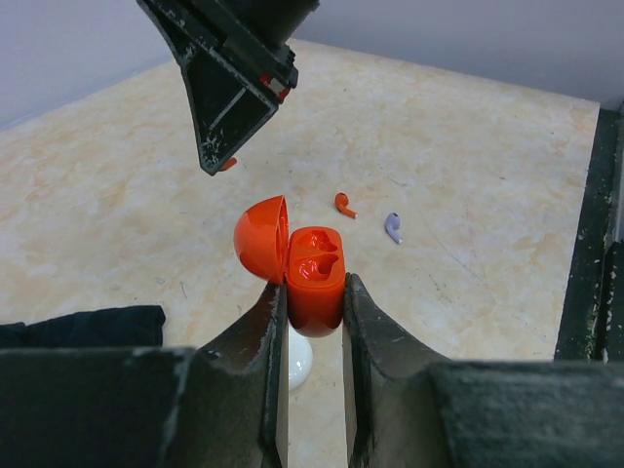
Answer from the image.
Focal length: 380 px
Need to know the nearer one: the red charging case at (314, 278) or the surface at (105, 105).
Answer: The red charging case at (314, 278), I think.
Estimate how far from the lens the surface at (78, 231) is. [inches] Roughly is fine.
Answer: Around 15 inches.
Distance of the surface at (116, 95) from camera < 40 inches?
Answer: Yes
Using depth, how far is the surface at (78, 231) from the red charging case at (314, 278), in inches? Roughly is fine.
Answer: 14 inches
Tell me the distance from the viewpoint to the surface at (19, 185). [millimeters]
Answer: Somewhere near 437 millimeters.
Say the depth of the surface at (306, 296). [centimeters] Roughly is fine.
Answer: The surface at (306, 296) sits about 12 centimeters away.
